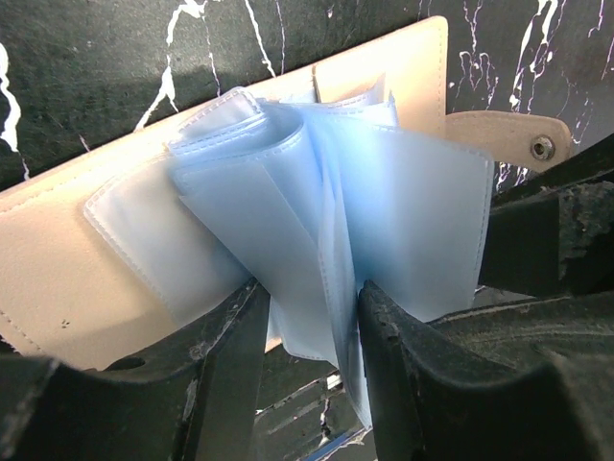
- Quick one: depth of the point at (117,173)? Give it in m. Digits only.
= 0.107
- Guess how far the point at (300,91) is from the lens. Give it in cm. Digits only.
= 12.6
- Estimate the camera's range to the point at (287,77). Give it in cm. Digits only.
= 12.2
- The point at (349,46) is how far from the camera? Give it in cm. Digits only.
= 13.0
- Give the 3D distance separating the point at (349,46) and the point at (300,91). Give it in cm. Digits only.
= 2.2
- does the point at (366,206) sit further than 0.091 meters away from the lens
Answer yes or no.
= Yes.
